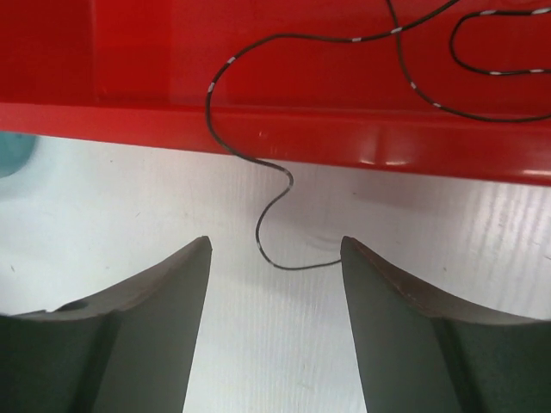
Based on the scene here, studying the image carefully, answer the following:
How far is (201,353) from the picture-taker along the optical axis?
22.6 centimetres

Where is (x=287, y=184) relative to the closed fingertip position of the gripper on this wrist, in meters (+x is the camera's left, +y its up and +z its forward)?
(-0.006, 0.030, 0.032)

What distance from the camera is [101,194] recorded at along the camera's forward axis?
0.243 metres

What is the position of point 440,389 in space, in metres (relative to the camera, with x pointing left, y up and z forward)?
(-0.031, -0.035, 0.064)

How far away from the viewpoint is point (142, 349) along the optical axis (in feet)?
0.252

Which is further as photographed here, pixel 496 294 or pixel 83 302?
pixel 496 294

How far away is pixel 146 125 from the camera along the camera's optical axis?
0.116m

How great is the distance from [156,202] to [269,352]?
0.397ft

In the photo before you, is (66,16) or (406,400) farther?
(66,16)

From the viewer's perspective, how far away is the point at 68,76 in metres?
0.210

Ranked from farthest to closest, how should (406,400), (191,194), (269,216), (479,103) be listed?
1. (191,194)
2. (269,216)
3. (479,103)
4. (406,400)

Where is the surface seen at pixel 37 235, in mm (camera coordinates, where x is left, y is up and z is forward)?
(208, -24, 284)

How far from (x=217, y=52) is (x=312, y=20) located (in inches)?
2.18

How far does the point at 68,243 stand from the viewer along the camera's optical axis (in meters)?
0.268

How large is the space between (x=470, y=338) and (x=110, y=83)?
0.789ft

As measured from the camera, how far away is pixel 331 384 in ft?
0.624

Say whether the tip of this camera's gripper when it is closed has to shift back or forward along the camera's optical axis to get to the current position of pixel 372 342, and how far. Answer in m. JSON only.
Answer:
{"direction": "back", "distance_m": 0.045}

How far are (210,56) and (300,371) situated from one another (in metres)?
0.188

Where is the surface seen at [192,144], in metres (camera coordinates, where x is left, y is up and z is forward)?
(0.029, 0.021, 0.111)

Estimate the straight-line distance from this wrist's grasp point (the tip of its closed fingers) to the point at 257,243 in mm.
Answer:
47

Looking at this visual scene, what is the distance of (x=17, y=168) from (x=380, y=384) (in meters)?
0.316

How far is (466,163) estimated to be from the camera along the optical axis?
8.1 centimetres

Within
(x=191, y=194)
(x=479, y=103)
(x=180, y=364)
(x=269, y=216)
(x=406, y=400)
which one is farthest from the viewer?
(x=191, y=194)

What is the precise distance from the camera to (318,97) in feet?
0.538

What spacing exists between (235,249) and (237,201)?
29 millimetres

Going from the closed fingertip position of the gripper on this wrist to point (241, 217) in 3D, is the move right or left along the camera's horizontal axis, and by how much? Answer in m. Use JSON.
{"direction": "left", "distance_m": 0.021}

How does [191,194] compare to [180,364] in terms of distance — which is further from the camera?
[191,194]
